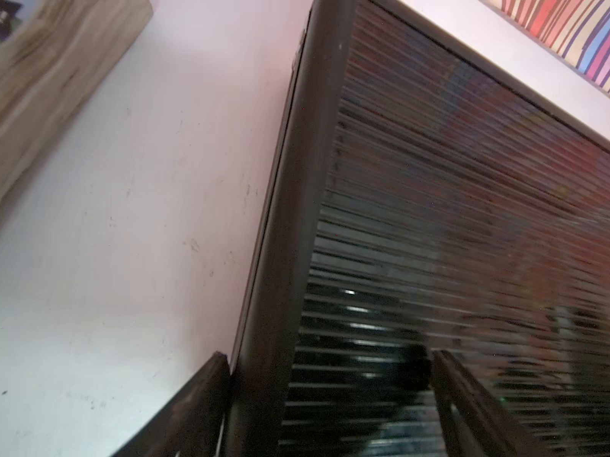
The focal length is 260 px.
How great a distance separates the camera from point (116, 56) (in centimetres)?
12.7

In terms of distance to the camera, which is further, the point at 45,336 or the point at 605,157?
the point at 605,157

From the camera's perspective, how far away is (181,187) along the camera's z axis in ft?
0.439

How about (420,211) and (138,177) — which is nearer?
(420,211)

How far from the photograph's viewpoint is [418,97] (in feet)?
0.363

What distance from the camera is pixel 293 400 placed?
8.3cm

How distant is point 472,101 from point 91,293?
0.195 meters

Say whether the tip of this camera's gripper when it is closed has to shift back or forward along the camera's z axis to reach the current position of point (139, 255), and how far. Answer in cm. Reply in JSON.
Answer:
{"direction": "forward", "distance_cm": 3.1}

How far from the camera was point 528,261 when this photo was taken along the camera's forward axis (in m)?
0.120

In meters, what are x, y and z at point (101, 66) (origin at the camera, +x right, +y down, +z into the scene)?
(-0.090, -0.068, 0.121)

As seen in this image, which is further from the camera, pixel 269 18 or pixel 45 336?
pixel 269 18

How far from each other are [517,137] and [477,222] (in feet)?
0.180

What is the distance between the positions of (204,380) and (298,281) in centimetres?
4.1

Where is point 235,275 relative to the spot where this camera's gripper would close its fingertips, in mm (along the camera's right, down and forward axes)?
(-44, -26, 43)

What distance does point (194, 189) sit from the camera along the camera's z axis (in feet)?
0.444

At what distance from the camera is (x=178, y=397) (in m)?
0.079

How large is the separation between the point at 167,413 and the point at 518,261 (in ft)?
0.503

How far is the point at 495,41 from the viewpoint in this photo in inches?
8.81

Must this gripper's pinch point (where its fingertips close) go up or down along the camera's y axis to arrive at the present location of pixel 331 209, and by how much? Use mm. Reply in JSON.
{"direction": "up", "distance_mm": 56}

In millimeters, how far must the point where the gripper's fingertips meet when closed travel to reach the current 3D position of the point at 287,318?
29

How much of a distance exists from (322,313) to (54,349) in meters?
0.115

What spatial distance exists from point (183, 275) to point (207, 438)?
68 millimetres

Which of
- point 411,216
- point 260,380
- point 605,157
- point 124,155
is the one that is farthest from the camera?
point 605,157

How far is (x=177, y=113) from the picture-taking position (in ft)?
0.445

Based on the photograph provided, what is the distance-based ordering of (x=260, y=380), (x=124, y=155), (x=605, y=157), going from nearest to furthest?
(x=260, y=380)
(x=124, y=155)
(x=605, y=157)

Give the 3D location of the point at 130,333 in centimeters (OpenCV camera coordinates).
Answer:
(-7.8, 4.4, 12.4)

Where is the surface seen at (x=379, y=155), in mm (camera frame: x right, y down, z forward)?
(31, -28, 103)
